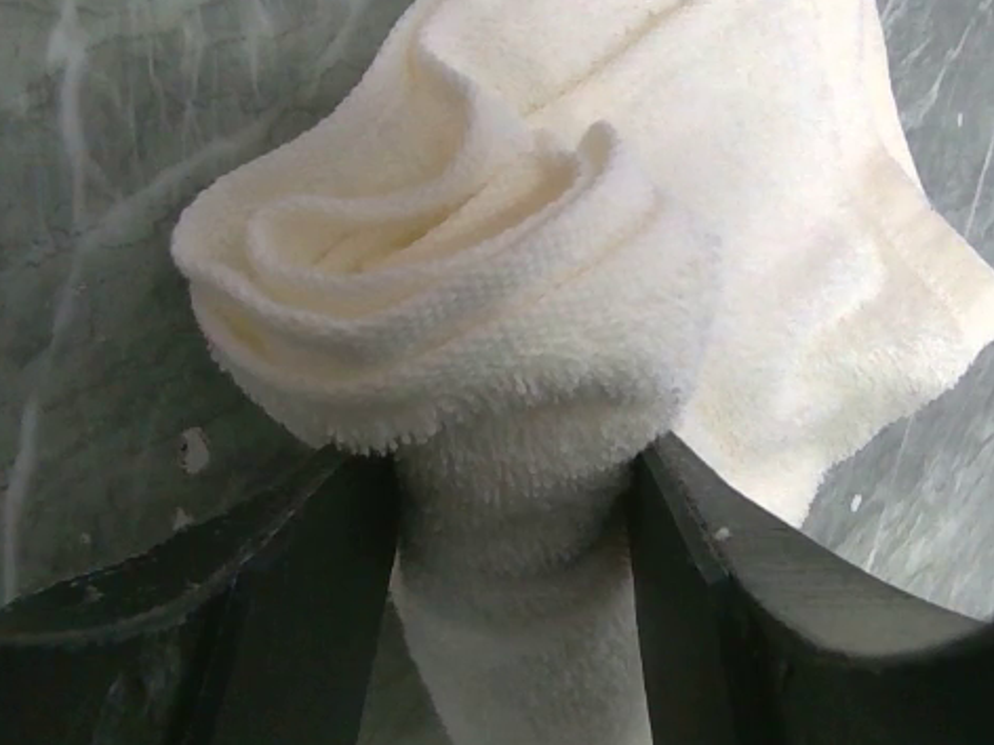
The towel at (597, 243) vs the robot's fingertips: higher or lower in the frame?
higher
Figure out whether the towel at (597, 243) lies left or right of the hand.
right
